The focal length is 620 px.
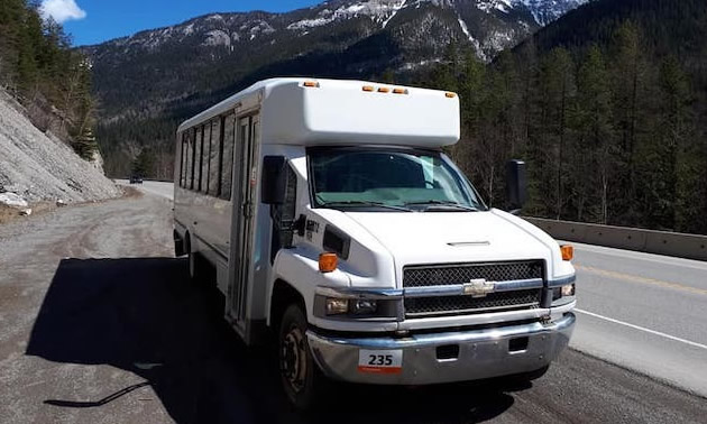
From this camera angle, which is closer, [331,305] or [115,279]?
[331,305]

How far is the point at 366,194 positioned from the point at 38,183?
2688 centimetres

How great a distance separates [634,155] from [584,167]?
12.6ft

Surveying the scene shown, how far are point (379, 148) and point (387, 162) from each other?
0.50ft

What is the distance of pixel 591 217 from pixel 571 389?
153 ft

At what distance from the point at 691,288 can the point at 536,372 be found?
25.2ft

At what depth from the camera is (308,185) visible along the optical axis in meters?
5.19

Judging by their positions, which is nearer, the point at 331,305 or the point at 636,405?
the point at 331,305

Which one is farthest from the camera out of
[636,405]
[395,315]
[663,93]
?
[663,93]

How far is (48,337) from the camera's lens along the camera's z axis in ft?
22.3

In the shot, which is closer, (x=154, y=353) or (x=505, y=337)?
(x=505, y=337)

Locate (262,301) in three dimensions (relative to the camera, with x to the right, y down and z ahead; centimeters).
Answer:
(-82, 80, 558)

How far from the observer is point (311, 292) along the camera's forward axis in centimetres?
437

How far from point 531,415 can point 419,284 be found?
1.45 metres

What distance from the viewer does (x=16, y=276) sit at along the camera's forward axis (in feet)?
33.9

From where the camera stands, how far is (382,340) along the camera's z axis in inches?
162

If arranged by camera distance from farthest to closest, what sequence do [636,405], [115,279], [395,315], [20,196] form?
[20,196]
[115,279]
[636,405]
[395,315]

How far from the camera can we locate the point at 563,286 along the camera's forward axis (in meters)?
4.73

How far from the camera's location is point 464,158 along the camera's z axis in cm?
4934

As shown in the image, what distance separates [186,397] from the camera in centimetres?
508

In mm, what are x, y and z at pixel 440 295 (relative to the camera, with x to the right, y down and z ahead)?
(591, 568, 4230)

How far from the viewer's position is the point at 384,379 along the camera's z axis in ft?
13.6

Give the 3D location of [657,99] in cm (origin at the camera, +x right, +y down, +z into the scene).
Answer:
(2402, -892, 4928)
